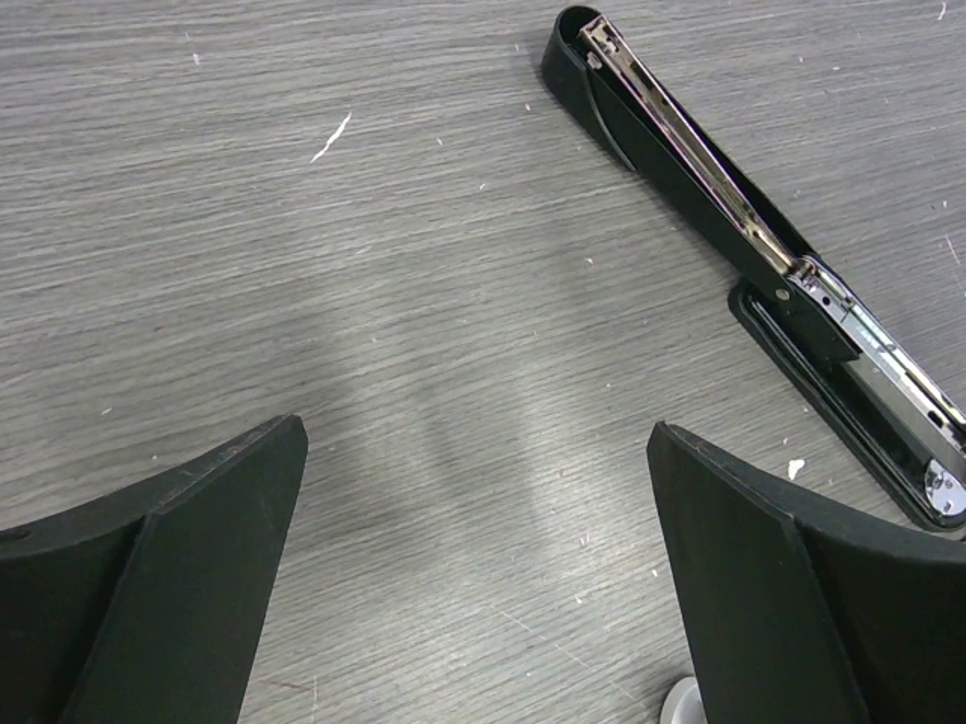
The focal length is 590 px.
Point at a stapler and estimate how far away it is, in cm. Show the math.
Position in the image: (800, 309)
Edge pixels: (729, 299), (800, 236)
Size in pixels = √((800 − 729)² + (299 − 236)²) = 95 px
Physical size ≈ 3.8 cm
Distance = focal length × physical size / size in pixels = 590 × 3.8 / 95 = 23.6 cm
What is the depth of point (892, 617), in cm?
6.2
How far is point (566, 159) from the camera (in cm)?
25.2
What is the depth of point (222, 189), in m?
0.215
